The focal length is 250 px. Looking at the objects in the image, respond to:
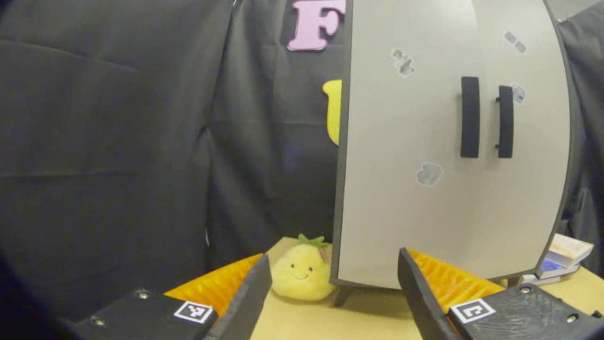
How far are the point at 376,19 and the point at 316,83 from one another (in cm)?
57.5

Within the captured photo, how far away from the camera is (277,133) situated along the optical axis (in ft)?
3.40

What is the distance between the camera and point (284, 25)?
0.97 metres

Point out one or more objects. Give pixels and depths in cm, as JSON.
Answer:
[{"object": "shoe cabinet", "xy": [449, 110], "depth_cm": 37.4}, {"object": "plush toy", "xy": [302, 268], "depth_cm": 64.1}]

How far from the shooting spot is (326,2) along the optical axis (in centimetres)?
89.1

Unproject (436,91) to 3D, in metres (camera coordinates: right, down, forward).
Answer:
(0.245, -0.158, 0.376)

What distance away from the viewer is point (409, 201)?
1.429 ft

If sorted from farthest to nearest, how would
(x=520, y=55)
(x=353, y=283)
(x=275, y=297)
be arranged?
(x=275, y=297), (x=353, y=283), (x=520, y=55)

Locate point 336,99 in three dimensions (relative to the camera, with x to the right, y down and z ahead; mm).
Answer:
(138, -319, 939)

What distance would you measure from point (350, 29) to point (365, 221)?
462 millimetres

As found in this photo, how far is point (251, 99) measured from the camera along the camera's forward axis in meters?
1.02

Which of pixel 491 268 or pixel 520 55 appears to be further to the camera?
pixel 491 268

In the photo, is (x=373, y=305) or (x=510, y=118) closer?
(x=510, y=118)

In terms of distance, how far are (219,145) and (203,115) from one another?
0.562ft

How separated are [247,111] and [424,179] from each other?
0.82 metres

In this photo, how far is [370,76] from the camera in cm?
42.9

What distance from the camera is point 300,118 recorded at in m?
1.00

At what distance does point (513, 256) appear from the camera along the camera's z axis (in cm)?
36.9
